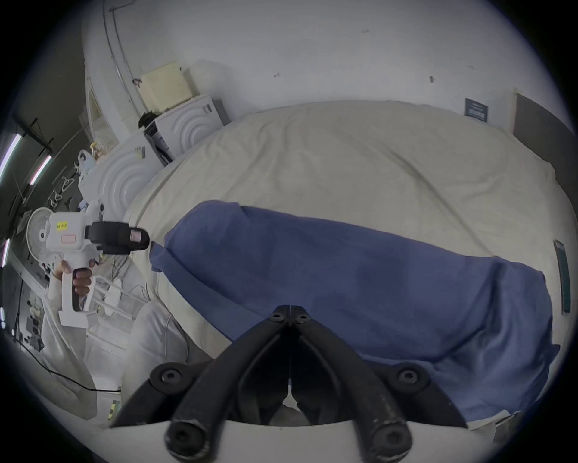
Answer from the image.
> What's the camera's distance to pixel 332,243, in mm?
185 millimetres.
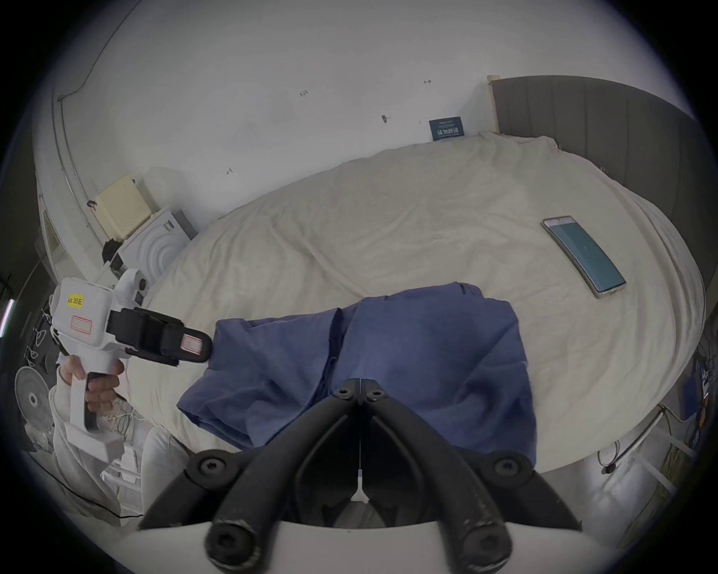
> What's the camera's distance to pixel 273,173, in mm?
1077 millimetres.
